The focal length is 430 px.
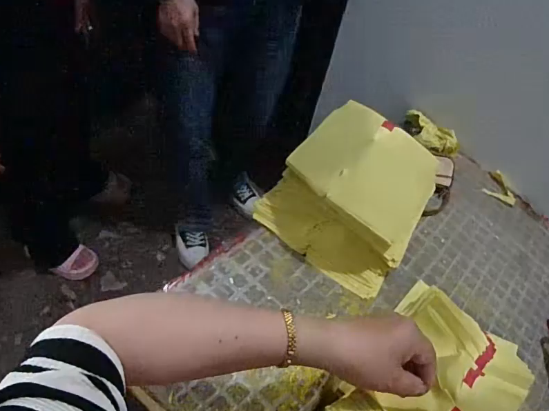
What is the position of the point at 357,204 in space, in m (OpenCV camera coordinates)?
(0.105, -0.001, 0.533)

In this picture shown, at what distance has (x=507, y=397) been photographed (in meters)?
0.39

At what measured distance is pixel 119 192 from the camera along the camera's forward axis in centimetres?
123.1

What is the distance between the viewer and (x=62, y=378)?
0.22 metres

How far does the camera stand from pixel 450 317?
0.46m

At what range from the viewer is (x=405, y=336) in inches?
12.64

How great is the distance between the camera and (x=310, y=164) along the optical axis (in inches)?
22.48

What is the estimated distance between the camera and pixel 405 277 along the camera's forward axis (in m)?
0.62

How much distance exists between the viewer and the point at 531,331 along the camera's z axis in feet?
1.92

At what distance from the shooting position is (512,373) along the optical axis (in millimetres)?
422
